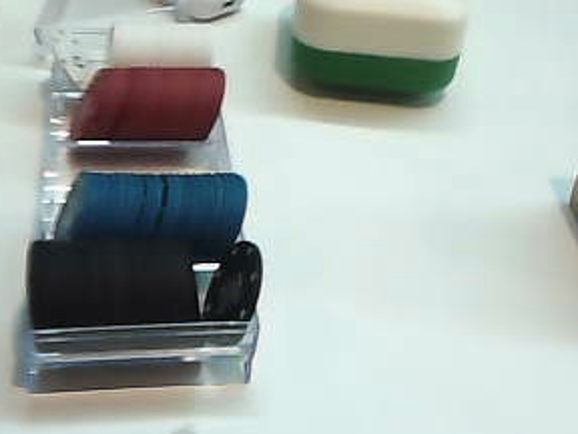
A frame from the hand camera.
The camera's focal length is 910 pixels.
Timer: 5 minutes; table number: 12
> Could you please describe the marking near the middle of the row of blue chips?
There are dark lines running across the blue row near its middle.
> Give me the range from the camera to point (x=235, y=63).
0.477 m
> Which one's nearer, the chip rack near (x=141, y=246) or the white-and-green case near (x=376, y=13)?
The chip rack
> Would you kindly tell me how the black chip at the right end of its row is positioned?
It is tilted, leaning away from the rest of the row.
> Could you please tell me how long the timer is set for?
The timer is set for 5 minutes.
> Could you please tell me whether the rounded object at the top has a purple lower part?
No, its lower part is green.
